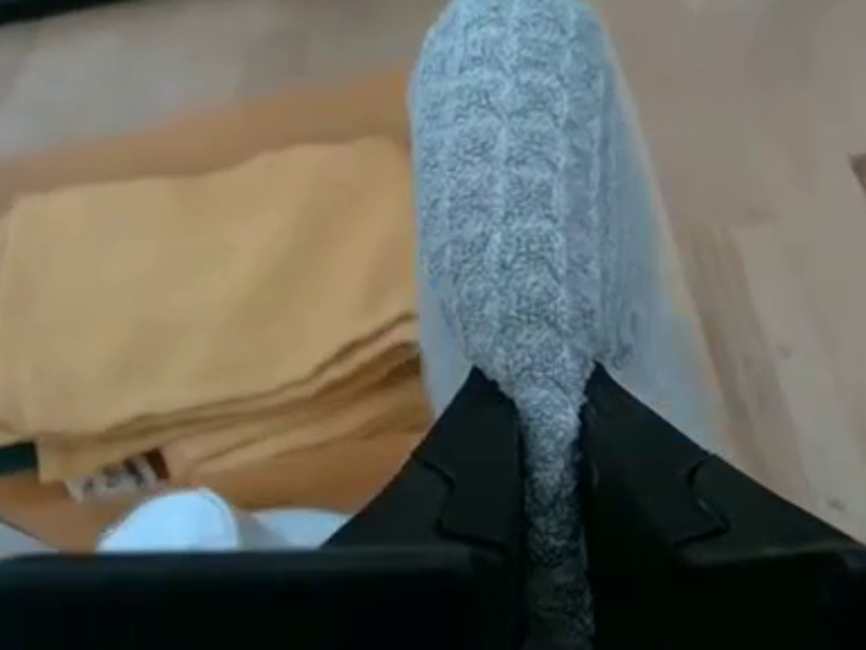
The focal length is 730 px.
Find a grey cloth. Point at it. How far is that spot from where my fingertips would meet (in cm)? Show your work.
Where the fingertips would meet: at (529, 388), depth ≈ 11.0 cm
Grey cloth: at (528, 174), depth ≈ 9.7 cm
Forward = object depth - fingertip depth = 9.7 - 11.0 = -1.3 cm
Right of the fingertips ≈ -0.1 cm
Down from the fingertips ≈ -3.0 cm
Distance = sqrt(forward^2 + right^2 + down^2) = sqrt((-1.3)^2 + (-0.1)^2 + (-3.0)^2) = 3.3 cm
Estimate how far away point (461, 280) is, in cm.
9.4
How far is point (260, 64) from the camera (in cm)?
46.6
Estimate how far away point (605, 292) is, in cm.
10.1
